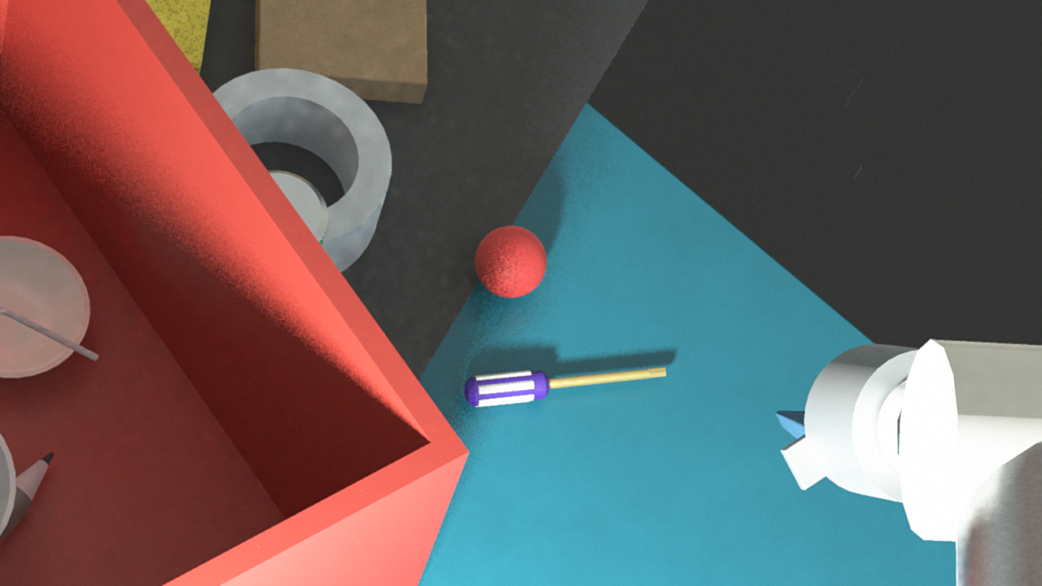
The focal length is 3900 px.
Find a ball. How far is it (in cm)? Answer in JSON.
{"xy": [510, 261], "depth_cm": 214.4}
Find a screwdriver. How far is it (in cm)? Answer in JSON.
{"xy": [538, 384], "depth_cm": 213.4}
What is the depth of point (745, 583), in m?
2.116
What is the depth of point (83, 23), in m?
2.011
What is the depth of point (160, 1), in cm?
220.0
